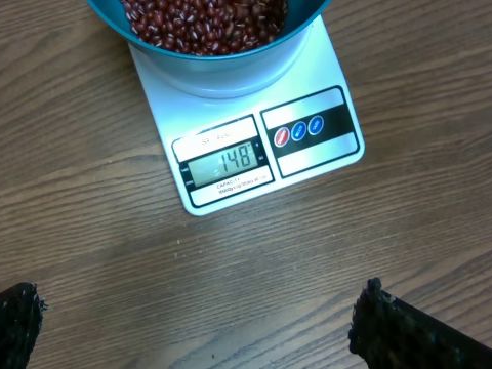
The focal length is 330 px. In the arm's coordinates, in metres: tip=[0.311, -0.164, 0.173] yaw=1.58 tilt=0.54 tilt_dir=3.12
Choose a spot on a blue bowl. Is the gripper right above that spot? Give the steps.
Blue bowl: at (212, 62)
Where the gripper would land: (198, 246)
Offset right in the image ≈ 0.007 m
Offset up in the image ≈ 0.110 m
Image right, in the arm's axes = (cos(yaw), sin(yaw)) = (cos(1.58), sin(1.58)) = (-0.009, 1.000)
Image up, in the arm's axes = (-sin(yaw), cos(yaw)) = (-1.000, -0.009)
Move = offset right · image right + offset up · image up = 0.007 · (-0.009, 1.000) + 0.110 · (-1.000, -0.009) = (-0.110, 0.006) m
Goal = tip + move = (0.311, -0.164) + (-0.110, 0.006) = (0.201, -0.158) m
Length of the move = √((-0.110)² + 0.006²) = 0.110 m
Lined up (within 0.02 m)? 0.110 ≥ 0.02, so no
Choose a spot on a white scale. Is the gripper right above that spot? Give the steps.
White scale: at (304, 113)
Where the gripper would land: (198, 246)
Offset right in the image ≈ 0.082 m
Offset up in the image ≈ 0.105 m
Image right, in the arm's axes = (cos(yaw), sin(yaw)) = (cos(1.58), sin(1.58)) = (-0.009, 1.000)
Image up, in the arm's axes = (-sin(yaw), cos(yaw)) = (-1.000, -0.009)
Move = offset right · image right + offset up · image up = 0.082 · (-0.009, 1.000) + 0.105 · (-1.000, -0.009) = (-0.106, 0.081) m
Goal = tip + move = (0.311, -0.164) + (-0.106, 0.081) = (0.205, -0.083) m
Length of the move = √((-0.106)² + 0.081²) = 0.133 m
Lined up (within 0.02 m)? 0.133 ≥ 0.02, so no
